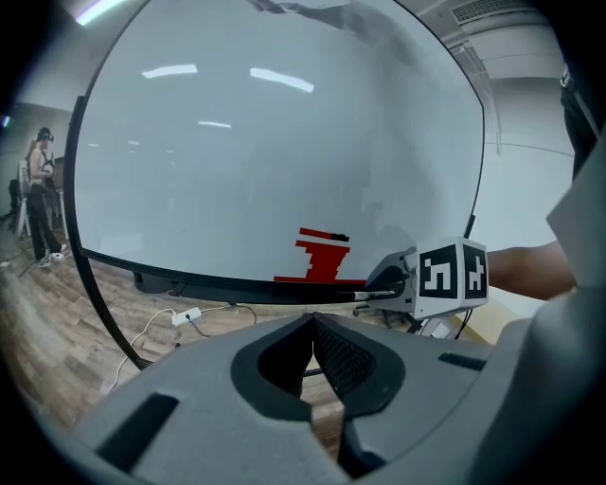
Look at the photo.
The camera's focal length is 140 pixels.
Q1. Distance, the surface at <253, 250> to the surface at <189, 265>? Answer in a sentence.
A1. They're about 0.113 m apart.

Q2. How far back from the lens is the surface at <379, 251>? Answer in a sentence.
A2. Its depth is about 0.291 m.

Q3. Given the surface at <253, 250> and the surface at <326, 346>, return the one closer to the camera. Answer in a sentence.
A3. The nearer one is the surface at <326, 346>.

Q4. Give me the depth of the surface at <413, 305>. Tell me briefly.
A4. Close to 0.170 m.

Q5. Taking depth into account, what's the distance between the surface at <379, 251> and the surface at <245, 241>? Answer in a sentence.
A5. It comes to 0.264 m.

